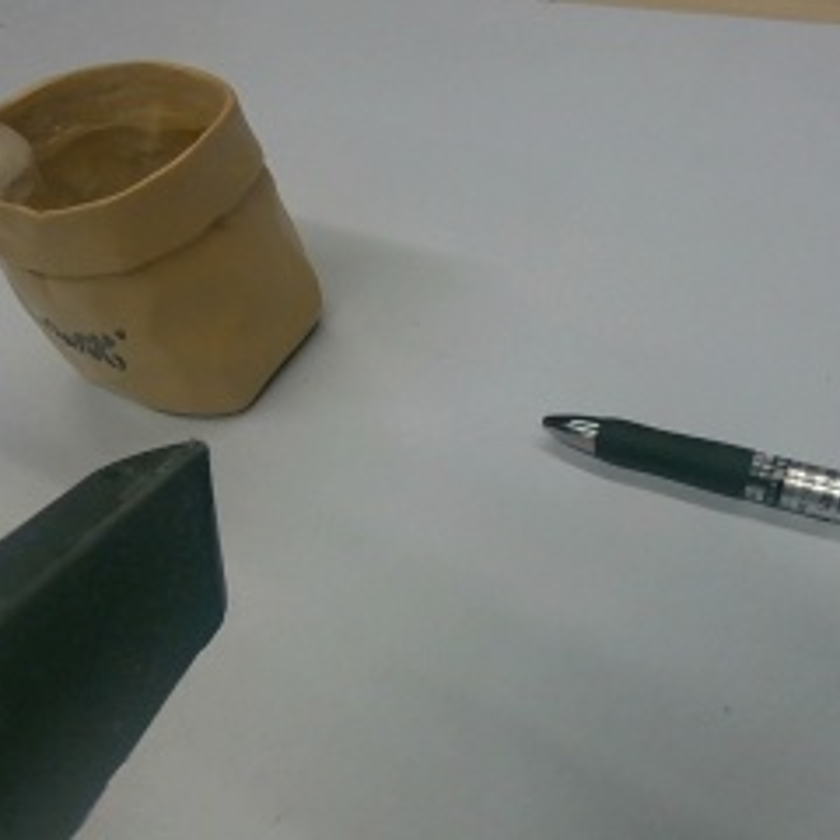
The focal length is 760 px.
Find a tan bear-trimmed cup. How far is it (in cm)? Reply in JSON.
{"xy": [148, 253], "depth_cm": 18.0}
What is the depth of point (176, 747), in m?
0.17
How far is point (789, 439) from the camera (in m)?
0.19
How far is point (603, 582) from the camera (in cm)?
17.6
